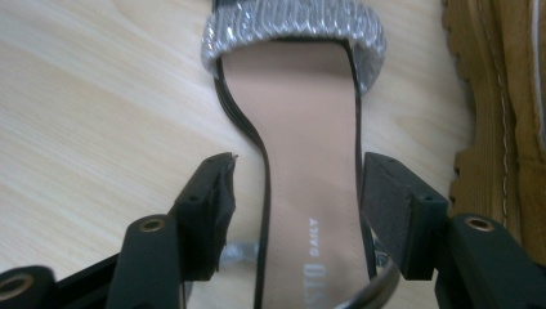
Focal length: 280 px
Measure how much further back point 441,58 is relative to point 541,188. Answer in meters. Answer: about 0.073 m
The insole seen at 309,193: more than 0.063 m from the lens or not? Yes or no? Answer: yes
Give the depth of point 222,59 relative to the camera. Answer in meters. Answer: about 0.157 m
What is the depth value of point 473,117 (meters)? Answer: about 0.173 m
